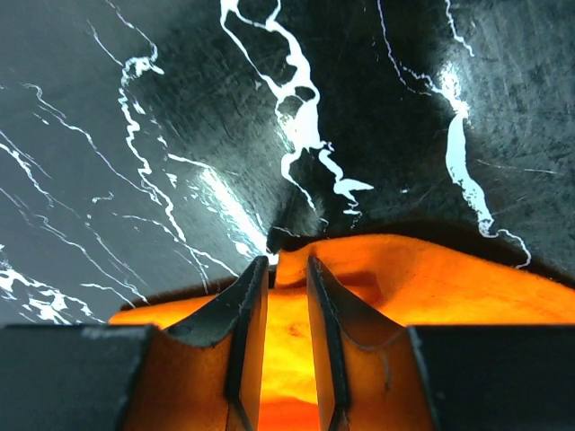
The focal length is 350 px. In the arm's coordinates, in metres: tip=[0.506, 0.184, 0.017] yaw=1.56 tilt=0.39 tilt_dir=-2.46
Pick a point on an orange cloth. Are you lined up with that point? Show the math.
Orange cloth: at (418, 282)
Where the gripper would land: (286, 265)
Error right in the image: about 0.053 m
Error up in the image: about 0.006 m, after correcting for the viewing angle (in raw pixels, the point is below the landing spot)
Image right, in the arm's axes = (cos(yaw), sin(yaw)) = (cos(1.56), sin(1.56)) = (0.011, 1.000)
Image up, in the arm's axes = (-sin(yaw), cos(yaw)) = (-1.000, 0.011)
Move = error right * image right + error up * image up = 0.053 * (0.011, 1.000) + 0.006 * (-1.000, 0.011) = (-0.005, 0.053) m
New position = tip + move = (0.506, 0.184) + (-0.005, 0.053) = (0.501, 0.237) m
Length of the move = sqrt((-0.005)^2 + 0.053^2) = 0.053 m
Lined up (within 0.02 m)? 0.053 >= 0.02, so no
